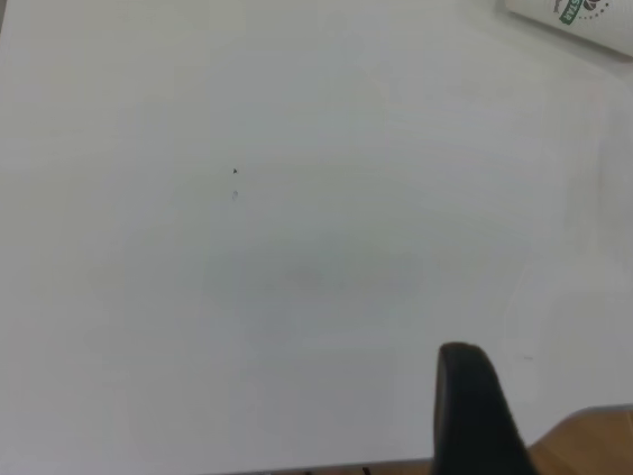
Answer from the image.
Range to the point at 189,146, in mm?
570 mm
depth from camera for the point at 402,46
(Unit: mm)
599 mm
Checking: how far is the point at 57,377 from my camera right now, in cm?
49.2 cm
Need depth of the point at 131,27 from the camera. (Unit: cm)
63.2 cm
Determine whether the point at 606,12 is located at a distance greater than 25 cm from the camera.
yes
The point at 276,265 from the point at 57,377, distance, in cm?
17.3 cm
